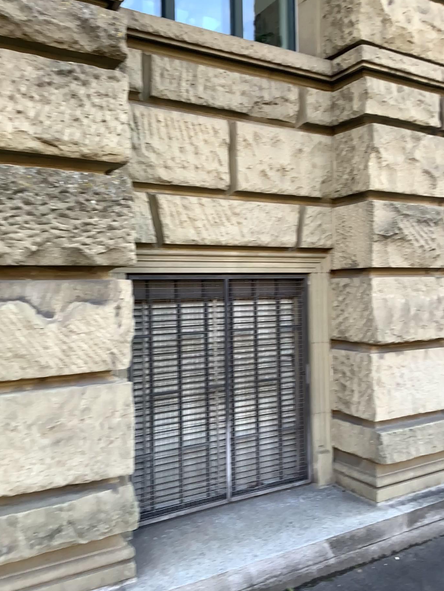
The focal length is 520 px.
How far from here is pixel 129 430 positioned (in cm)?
254

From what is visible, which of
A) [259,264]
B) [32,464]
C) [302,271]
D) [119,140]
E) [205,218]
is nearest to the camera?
[32,464]

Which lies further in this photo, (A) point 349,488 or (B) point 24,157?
(A) point 349,488

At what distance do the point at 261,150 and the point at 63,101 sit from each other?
1.47 meters

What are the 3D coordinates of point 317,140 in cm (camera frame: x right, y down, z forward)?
(67, -109, 364)

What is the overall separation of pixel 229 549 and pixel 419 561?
121 cm

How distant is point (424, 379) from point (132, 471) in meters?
2.09

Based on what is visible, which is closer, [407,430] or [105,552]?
[105,552]

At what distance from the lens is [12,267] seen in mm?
2285

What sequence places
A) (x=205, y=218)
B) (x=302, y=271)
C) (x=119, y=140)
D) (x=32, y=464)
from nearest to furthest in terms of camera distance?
(x=32, y=464) < (x=119, y=140) < (x=205, y=218) < (x=302, y=271)

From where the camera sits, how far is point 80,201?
237cm

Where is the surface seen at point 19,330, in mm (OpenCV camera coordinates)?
(-892, 154, 2280)

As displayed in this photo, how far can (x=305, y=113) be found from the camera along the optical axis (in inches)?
142

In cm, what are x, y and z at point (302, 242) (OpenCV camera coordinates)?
(56, -37, 360)

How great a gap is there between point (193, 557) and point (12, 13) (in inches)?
111

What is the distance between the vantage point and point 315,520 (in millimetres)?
3231

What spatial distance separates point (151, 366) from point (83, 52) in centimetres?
186

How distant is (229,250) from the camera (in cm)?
334

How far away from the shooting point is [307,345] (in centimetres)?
382

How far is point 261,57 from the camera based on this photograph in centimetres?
341

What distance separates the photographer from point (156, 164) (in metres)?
3.04

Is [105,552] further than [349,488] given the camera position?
No

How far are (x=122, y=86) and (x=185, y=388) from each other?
1.91 metres
